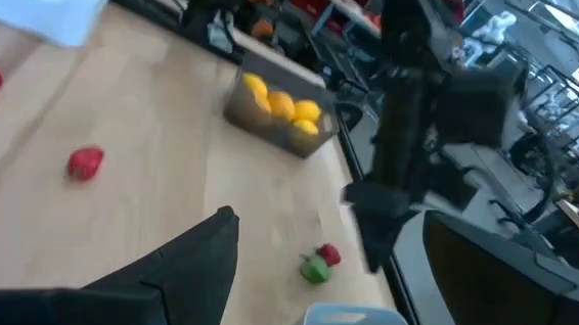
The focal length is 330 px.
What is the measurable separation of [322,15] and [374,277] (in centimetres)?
345.6

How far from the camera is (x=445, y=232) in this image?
0.290ft

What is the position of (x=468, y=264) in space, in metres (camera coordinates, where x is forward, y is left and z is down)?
(0.078, -0.043, 0.025)

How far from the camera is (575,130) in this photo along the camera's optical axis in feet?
14.083

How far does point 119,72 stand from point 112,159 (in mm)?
175

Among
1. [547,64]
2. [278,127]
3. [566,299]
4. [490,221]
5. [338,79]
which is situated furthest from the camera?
[547,64]

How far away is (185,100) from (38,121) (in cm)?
21.1

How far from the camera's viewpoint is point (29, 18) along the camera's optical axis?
42.7cm

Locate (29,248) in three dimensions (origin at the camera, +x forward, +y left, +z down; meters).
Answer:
(0.276, 0.213, 0.071)

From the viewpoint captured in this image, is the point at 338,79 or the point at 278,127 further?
the point at 338,79

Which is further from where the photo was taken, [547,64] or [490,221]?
[547,64]

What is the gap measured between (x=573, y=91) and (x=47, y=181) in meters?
5.738

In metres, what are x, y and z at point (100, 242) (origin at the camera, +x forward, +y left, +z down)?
(0.311, 0.175, 0.075)

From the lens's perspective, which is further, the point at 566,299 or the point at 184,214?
the point at 184,214

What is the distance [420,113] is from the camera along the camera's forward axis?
0.336m

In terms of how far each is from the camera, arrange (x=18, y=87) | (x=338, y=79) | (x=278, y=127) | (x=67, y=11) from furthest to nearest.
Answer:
(x=338, y=79)
(x=278, y=127)
(x=67, y=11)
(x=18, y=87)

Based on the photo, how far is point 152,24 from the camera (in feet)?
2.100

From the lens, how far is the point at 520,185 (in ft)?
15.230

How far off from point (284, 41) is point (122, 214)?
2.453 metres

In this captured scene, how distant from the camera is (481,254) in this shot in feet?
0.244

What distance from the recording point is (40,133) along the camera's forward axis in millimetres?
352

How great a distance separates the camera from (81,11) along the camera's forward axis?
43.2cm

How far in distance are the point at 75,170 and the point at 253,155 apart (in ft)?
0.843
